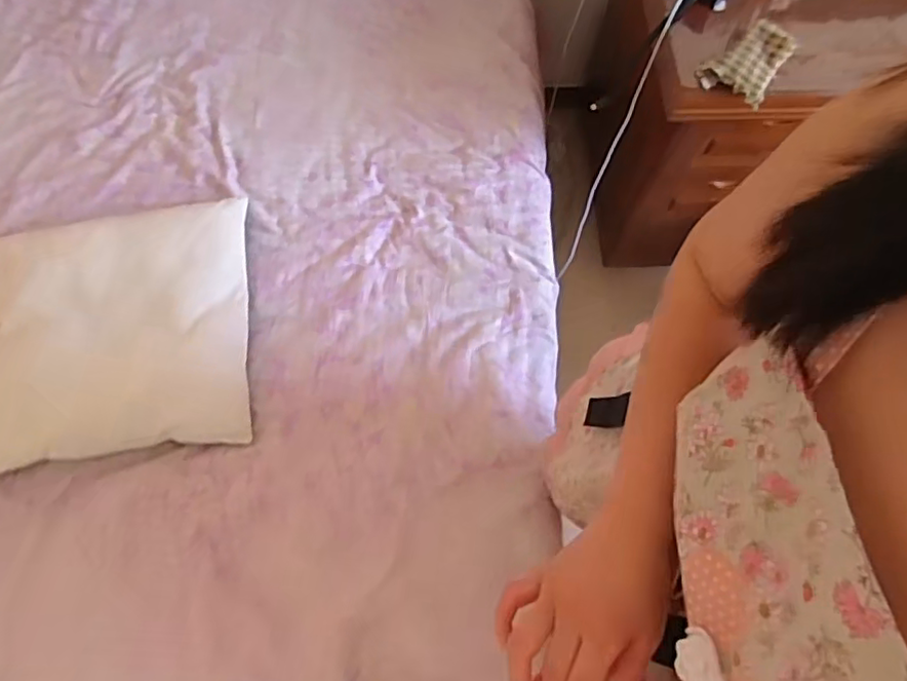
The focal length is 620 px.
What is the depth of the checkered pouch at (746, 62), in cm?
74.8
